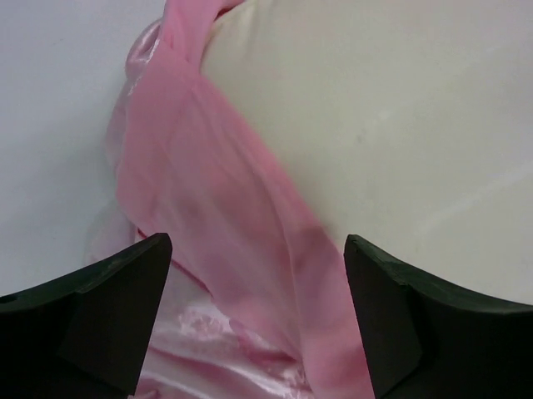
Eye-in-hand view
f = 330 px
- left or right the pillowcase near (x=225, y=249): Left.
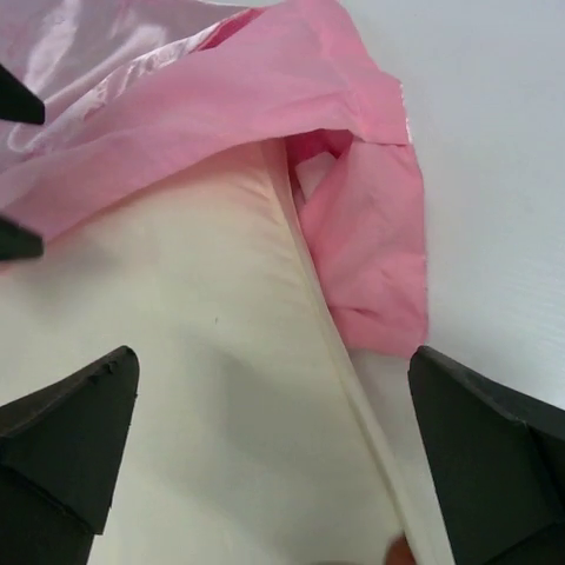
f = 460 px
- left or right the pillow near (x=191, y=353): Left.
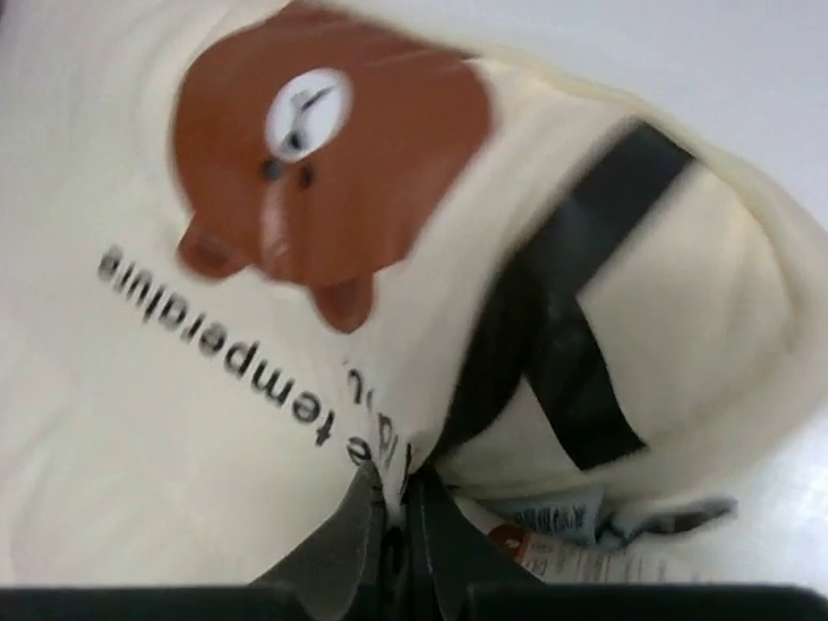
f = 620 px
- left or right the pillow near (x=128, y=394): Left.
